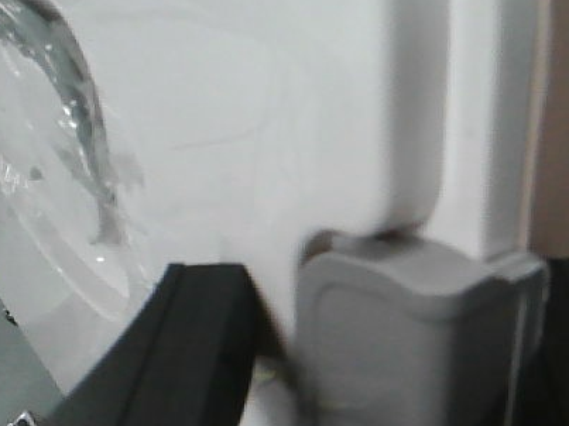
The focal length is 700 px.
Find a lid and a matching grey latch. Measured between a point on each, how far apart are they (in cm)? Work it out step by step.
Lid: at (225, 43), depth ≈ 10.7 cm
Matching grey latch: at (410, 353), depth ≈ 8.4 cm
Gap across the image ≈ 4.8 cm
Depth gap = 10.7 − 8.4 = 2.3 cm
Distance = √(gap across the image² + depth gap²) = √(4.8² + 2.3²) = 5.3 cm
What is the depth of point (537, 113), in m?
0.087
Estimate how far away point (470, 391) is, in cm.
8.6
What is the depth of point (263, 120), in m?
0.106
